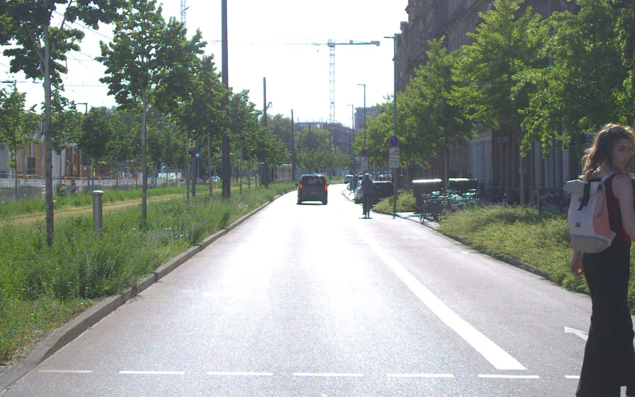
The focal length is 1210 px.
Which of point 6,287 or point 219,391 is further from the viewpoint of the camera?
point 6,287

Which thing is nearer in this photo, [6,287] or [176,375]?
[176,375]

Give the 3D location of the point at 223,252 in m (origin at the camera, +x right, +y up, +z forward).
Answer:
(-1.94, -1.11, 25.09)

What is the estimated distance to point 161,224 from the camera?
26.7 m

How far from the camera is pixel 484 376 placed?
9.71 metres

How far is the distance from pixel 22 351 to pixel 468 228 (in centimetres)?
2364

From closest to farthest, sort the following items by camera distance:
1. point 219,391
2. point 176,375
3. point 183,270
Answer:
point 219,391
point 176,375
point 183,270

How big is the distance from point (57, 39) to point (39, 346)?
6932mm

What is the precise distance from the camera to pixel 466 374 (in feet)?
32.0

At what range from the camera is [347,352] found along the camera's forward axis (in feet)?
35.9

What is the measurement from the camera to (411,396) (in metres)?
8.71

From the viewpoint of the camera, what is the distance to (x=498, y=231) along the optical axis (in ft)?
92.0

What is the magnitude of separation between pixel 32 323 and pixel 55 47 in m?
6.17

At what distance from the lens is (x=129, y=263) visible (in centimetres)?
1555

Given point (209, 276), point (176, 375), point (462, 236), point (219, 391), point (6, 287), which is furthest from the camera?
point (462, 236)

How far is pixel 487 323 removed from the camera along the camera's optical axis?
1342cm

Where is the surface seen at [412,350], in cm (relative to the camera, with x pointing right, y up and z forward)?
(87, -137, 1108)

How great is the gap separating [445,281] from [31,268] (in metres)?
7.93

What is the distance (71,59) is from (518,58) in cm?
2136

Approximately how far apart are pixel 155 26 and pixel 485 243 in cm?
900

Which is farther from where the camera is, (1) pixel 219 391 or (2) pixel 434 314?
(2) pixel 434 314

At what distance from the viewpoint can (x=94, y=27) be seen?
1593cm

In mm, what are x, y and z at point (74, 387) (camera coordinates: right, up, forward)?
(-1783, -1381, 8936)
